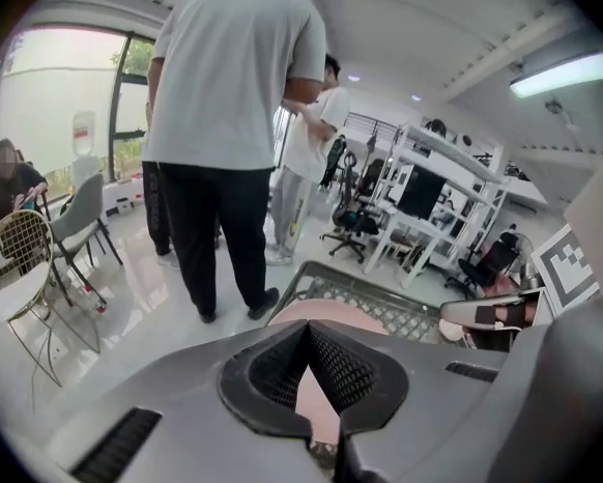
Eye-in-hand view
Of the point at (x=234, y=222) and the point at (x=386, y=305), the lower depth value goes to the point at (x=386, y=305).
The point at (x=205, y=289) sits 29 inches from the camera.
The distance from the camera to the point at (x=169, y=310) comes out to 32 inches.
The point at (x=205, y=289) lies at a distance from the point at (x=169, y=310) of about 17 inches.
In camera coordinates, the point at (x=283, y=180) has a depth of 45 inches.
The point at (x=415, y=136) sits 69 inches from the camera.
